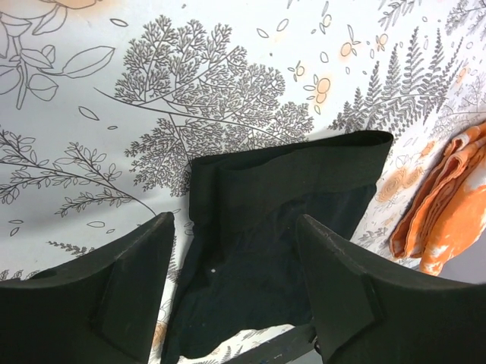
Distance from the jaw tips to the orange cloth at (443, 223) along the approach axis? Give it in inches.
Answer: Around 4.8 inches
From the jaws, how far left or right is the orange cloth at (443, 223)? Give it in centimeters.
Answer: 26.2 centimeters right
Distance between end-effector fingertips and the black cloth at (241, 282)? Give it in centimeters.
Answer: Around 11.7 centimeters
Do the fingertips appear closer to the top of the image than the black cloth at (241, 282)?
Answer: Yes
